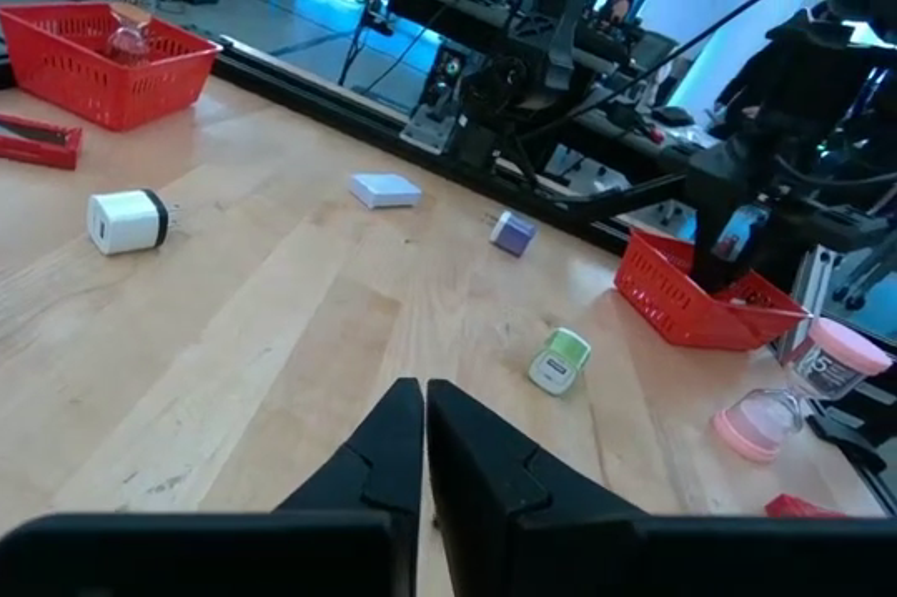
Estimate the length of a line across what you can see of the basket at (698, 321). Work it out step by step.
Actual size ≈ 15.8 cm
Opposite edges: (622, 266), (776, 337)
Size in the image = √((776 − 622)² + (337 − 266)²) = 170 px
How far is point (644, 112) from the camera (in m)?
1.029
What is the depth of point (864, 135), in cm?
49.1
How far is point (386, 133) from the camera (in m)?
0.601
